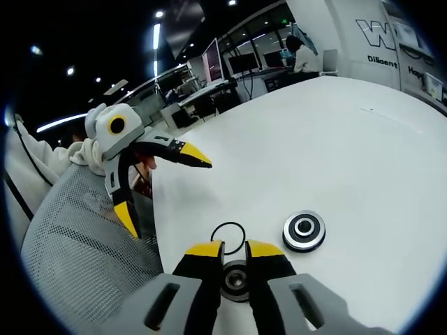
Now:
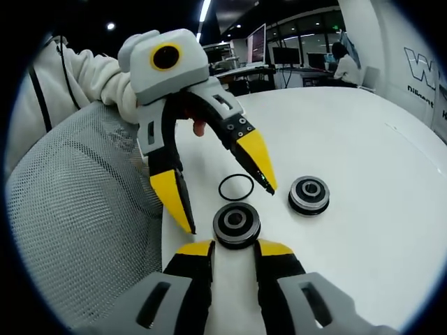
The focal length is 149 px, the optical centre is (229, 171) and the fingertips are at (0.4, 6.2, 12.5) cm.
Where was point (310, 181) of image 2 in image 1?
[302, 217]
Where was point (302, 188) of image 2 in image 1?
[295, 227]
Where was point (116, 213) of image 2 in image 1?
[124, 289]
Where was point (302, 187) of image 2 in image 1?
[295, 226]
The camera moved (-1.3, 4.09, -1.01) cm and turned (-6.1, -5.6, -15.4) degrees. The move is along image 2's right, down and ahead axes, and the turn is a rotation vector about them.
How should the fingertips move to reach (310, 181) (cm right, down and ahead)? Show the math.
Match in image 1: (302, 217)
Lens distortion: too large to triangulate
Depth: about 13.8 cm
Right of the camera: about 8.4 cm
Down from the camera: about 1.0 cm
From the fingertips = (right, down, depth) - fingertips = (8.4, 1.0, 13.8) - (0.4, 6.2, 12.5) = (8.0, -5.2, 1.3) cm
Between the fingers? no
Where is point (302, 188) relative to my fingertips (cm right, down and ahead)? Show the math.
Match in image 1: (295, 227)
Lens distortion: too large to triangulate
Depth: about 13.2 cm
Right of the camera: about 7.1 cm
Down from the camera: about 1.6 cm
From the fingertips = (right, down, depth) - fingertips = (7.1, 1.6, 13.2) - (0.4, 6.2, 12.5) = (6.7, -4.6, 0.7) cm
Between the fingers? no
